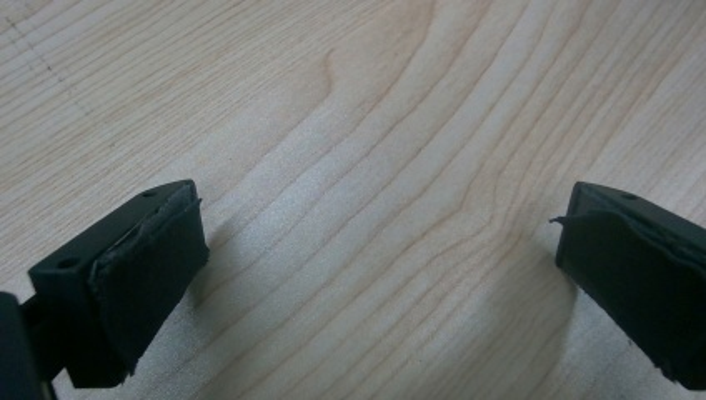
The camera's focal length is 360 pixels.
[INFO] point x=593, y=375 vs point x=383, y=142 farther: Point x=383, y=142.
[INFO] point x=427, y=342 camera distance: 0.09 m.
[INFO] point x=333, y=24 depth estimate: 0.13 m.
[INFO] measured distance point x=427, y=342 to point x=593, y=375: 0.04 m.
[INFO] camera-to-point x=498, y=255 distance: 0.10 m.
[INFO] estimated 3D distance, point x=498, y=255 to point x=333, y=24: 0.09 m.
